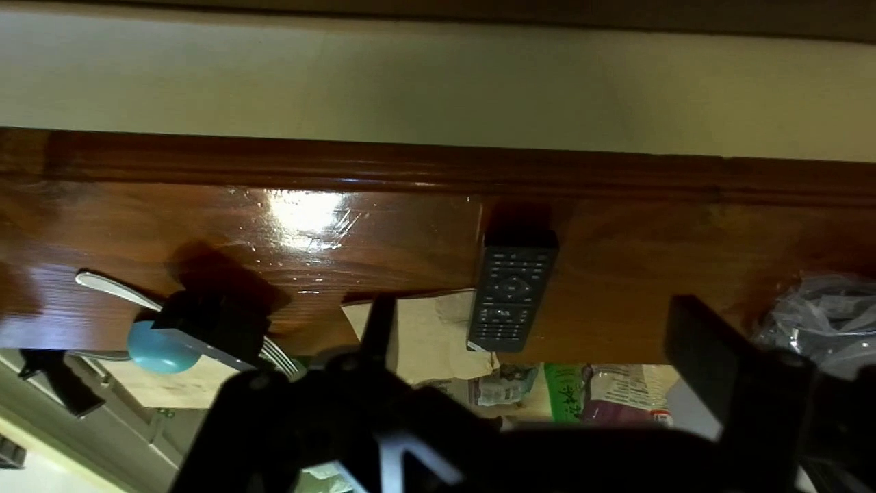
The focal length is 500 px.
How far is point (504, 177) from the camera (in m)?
0.35
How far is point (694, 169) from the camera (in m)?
0.36
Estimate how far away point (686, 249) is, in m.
0.40
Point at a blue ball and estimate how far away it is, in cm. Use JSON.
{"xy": [159, 353], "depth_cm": 45.2}
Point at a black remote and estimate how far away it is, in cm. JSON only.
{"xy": [518, 254], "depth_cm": 36.3}
